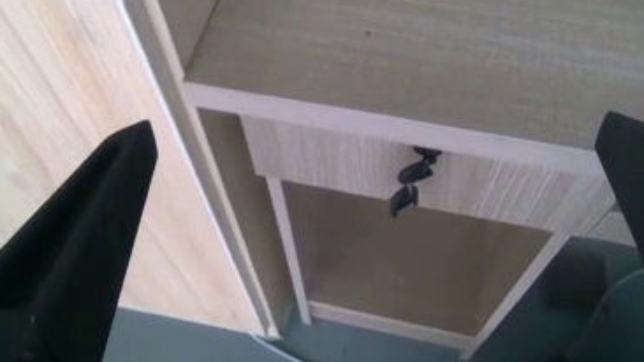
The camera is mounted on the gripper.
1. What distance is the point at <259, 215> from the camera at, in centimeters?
approx. 68.3 centimeters
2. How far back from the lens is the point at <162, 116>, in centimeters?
approx. 42.4 centimeters
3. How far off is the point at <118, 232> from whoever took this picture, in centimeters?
approx. 10.9 centimeters
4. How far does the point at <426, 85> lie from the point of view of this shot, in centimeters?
approx. 39.9 centimeters
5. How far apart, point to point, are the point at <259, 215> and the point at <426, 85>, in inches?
approx. 13.3 inches
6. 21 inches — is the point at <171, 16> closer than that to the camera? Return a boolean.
true
